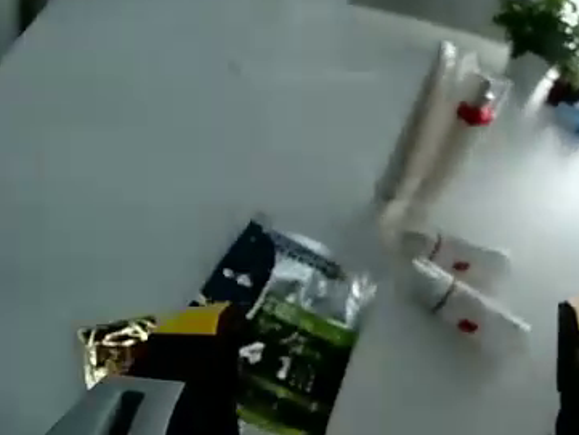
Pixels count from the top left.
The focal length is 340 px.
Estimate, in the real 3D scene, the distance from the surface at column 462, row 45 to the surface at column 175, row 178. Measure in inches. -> 45.2
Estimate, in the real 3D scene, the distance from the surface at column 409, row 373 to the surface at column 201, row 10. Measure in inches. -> 30.7
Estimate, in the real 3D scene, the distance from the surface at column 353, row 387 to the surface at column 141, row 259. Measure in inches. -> 7.1
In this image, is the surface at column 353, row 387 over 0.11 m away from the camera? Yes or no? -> yes
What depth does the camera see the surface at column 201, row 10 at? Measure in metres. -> 0.660
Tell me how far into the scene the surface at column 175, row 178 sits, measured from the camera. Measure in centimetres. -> 31.5
